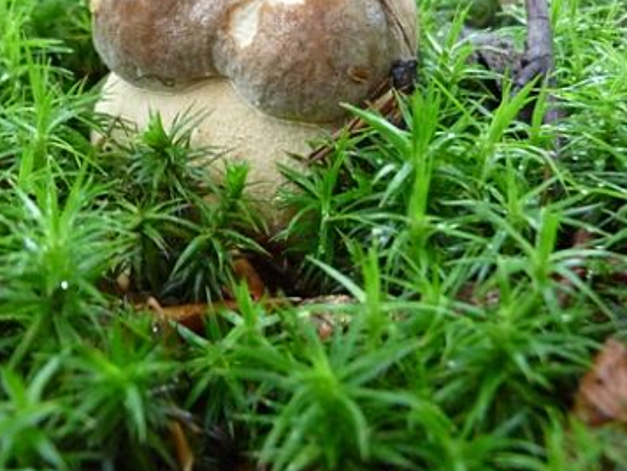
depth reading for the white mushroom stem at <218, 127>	22.5 centimeters
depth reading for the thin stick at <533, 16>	23.5 centimeters
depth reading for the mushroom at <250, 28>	21.5 centimeters
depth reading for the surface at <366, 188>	20.2 centimeters
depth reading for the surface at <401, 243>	18.6 centimeters
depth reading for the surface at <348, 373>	16.0 centimeters
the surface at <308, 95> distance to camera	21.4 centimeters
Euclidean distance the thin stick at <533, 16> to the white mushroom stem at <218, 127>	8.0 centimeters
